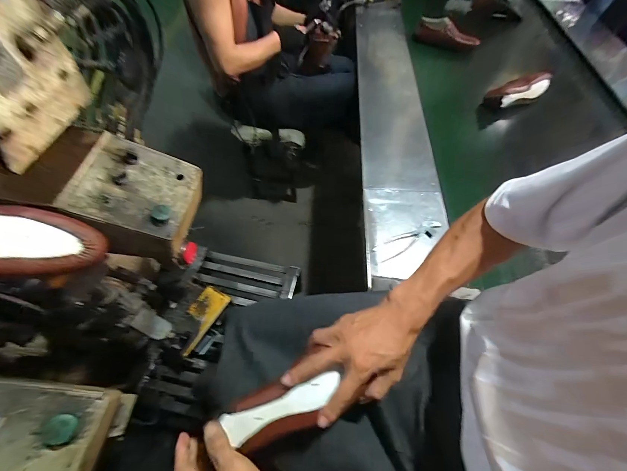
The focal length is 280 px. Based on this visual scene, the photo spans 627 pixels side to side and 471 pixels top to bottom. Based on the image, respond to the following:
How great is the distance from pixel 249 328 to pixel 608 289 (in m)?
0.492

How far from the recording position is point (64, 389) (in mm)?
476

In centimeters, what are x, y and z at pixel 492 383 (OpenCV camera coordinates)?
(18.8, 15.5, 29.1)

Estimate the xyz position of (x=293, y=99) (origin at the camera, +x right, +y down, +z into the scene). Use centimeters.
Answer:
(-9.3, -64.9, 132.0)

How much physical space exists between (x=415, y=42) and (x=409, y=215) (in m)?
1.074

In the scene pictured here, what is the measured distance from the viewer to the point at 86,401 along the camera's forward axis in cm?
47.8

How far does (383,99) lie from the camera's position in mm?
1647

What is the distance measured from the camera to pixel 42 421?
450mm

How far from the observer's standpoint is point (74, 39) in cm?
52.7

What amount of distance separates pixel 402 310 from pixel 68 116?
2.213 ft

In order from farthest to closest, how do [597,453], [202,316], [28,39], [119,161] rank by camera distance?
[202,316] → [119,161] → [28,39] → [597,453]

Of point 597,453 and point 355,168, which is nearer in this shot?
point 597,453

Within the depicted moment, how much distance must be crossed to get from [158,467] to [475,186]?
96.88 inches

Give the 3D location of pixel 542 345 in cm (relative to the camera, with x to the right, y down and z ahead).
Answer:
(23.1, 11.0, 27.9)

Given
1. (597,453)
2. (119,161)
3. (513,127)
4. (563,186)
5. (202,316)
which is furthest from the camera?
(513,127)

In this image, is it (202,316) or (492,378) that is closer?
(492,378)

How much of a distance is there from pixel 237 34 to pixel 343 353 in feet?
3.391

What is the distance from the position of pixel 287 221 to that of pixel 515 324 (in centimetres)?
138.1

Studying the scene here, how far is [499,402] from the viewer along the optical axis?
10.83 inches

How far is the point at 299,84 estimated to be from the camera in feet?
4.077

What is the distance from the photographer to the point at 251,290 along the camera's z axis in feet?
3.731

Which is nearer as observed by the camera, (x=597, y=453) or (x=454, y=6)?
(x=597, y=453)

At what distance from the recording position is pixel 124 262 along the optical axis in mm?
1027
